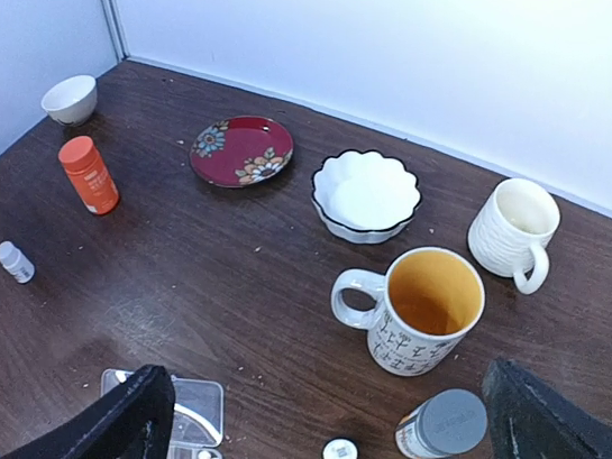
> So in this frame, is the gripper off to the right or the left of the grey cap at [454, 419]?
Left.
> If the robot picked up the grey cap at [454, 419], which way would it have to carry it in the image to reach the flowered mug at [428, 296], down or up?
Up.
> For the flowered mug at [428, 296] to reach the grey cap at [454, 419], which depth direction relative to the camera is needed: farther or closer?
Closer.
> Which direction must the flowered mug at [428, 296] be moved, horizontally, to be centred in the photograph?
Left.
